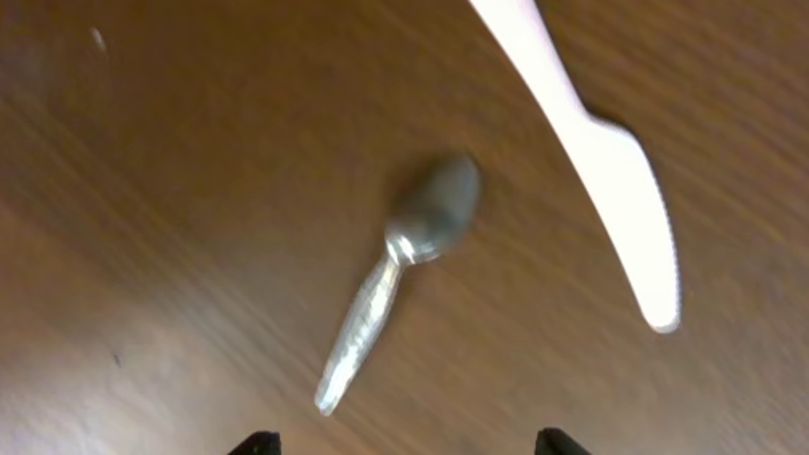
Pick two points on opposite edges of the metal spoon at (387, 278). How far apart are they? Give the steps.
True span ≈ 10.7 cm
Edges: (328, 358), (473, 163)
Apparent span = √((473 - 328)² + (358 - 163)²) = 243 px
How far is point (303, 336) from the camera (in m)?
0.239
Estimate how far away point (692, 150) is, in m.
0.180
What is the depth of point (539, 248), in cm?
20.2
